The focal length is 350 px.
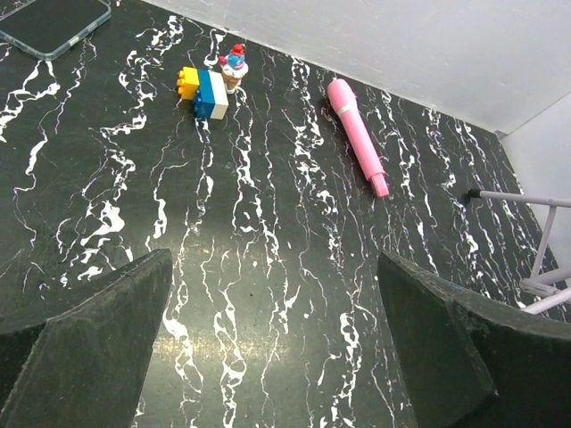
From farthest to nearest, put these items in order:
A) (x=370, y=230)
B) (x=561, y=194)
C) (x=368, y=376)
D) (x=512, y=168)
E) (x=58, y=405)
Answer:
(x=512, y=168) → (x=561, y=194) → (x=370, y=230) → (x=368, y=376) → (x=58, y=405)

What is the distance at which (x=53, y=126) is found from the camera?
0.41 metres

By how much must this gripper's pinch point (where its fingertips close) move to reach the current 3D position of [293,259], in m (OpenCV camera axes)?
(0.022, 0.038, 0.315)

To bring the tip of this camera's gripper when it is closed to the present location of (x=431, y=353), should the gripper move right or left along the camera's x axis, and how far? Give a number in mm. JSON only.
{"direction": "right", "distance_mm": 46}

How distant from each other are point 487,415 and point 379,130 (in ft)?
2.18

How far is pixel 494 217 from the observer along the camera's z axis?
718 millimetres

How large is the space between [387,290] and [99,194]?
359 millimetres

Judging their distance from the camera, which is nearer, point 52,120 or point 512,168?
point 52,120

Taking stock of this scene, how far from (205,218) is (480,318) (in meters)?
0.39

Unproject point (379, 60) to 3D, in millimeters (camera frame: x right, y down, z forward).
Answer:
(205, -319, 706)

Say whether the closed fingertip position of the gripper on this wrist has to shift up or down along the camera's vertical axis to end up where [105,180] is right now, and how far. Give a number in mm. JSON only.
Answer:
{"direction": "up", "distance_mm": 60}

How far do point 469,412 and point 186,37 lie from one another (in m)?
0.64

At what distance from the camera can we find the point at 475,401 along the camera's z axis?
3.06 inches

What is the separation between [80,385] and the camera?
83 millimetres

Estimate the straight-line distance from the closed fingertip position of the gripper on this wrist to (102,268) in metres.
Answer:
0.28

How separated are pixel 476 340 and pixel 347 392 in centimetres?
37.8

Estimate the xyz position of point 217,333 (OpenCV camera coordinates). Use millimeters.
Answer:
(-67, 126, 378)

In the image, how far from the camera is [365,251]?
0.52m

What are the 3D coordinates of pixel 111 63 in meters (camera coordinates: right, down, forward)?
(-0.237, -0.216, 0.487)

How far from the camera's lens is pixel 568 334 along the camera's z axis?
0.06 meters

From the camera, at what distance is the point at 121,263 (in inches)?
14.56

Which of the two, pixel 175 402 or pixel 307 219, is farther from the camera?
pixel 307 219

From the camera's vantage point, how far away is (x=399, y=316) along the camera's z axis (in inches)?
4.94

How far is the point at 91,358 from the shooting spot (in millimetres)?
88

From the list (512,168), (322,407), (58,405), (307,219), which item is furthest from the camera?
(512,168)

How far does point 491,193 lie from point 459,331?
2.322 feet

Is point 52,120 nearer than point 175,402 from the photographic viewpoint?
No
